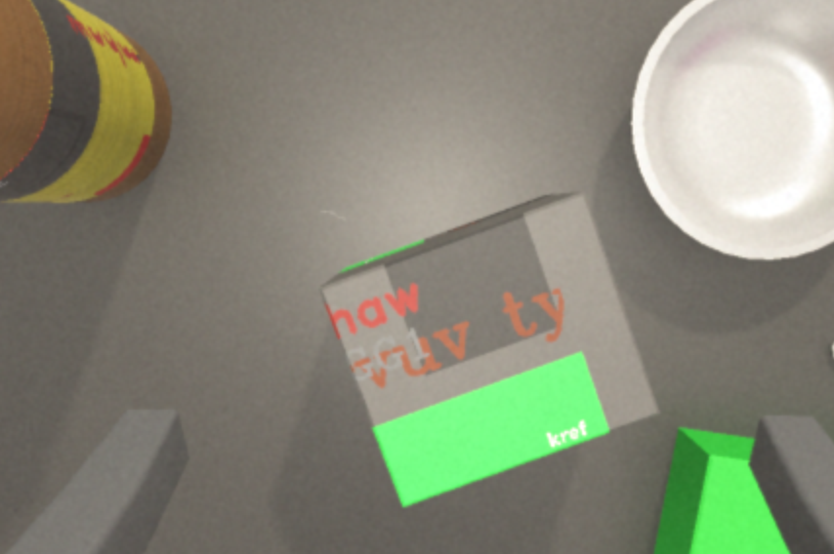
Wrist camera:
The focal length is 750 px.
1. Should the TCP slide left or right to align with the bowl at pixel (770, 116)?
right
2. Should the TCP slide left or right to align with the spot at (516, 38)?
right
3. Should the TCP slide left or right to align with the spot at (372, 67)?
left
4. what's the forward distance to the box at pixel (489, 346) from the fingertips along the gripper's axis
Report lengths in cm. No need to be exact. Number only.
6
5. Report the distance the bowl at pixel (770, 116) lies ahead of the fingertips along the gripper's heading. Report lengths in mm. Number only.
144
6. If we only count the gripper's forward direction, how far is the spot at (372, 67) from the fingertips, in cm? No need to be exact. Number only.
15
